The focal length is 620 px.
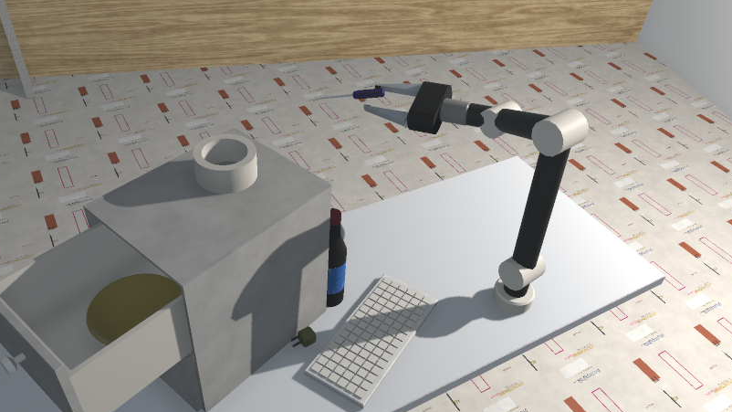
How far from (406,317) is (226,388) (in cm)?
37.9

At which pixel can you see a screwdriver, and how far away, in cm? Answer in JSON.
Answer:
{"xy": [362, 94], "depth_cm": 145.3}

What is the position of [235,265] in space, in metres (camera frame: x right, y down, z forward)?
(-0.198, 0.090, 0.934)

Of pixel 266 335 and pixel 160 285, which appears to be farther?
pixel 266 335

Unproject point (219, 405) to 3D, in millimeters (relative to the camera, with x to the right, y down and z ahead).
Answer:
(-260, 353, 1083)

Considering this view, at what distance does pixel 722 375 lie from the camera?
225.3cm

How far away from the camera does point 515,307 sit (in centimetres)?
127.7

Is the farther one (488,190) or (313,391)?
(488,190)

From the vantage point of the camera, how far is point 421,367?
3.858 feet

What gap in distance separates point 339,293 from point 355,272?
10.6 cm

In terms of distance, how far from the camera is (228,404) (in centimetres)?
108.6

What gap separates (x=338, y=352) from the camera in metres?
1.168

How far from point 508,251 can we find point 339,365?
51.6cm

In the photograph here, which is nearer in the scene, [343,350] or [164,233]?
[164,233]

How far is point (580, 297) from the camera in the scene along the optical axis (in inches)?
52.96

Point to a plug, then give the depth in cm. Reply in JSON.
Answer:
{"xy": [305, 337], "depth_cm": 117.3}

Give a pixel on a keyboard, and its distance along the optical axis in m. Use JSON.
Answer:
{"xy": [371, 340], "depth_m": 1.195}

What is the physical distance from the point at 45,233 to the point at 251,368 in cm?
182.2

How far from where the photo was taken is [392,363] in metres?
1.162

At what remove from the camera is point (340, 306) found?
1.275m
